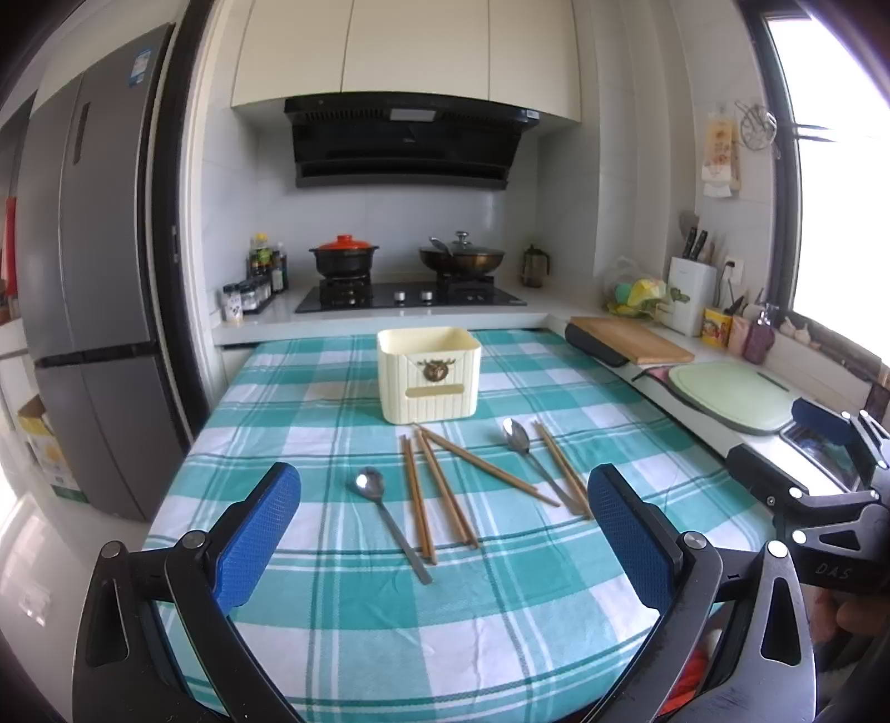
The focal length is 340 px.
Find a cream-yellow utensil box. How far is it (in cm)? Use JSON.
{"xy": [428, 370], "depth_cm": 53.3}
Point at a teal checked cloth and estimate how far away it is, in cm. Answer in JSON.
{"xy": [527, 626], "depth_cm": 24.3}
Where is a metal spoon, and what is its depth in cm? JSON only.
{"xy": [517, 437], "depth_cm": 51.0}
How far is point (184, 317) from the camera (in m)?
0.734
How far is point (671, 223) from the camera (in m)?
0.923
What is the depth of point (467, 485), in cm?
43.5
